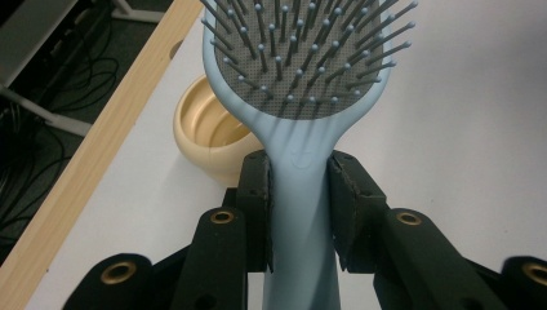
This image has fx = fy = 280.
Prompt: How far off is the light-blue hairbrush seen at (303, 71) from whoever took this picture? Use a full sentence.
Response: In this image, the depth of the light-blue hairbrush seen at (303, 71) is roughly 86 mm.

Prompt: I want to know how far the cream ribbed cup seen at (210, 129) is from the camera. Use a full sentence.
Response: In this image, the depth of the cream ribbed cup seen at (210, 129) is roughly 275 mm.

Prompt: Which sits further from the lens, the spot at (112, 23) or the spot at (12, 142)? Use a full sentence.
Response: Ranking the spot at (12, 142) and the spot at (112, 23) by depth, the farther comes out as the spot at (112, 23).

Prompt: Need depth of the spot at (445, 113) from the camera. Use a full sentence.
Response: The distance from the camera to the spot at (445, 113) is 289 mm.

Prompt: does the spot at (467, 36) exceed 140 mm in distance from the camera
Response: yep

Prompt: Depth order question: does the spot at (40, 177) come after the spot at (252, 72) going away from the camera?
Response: yep

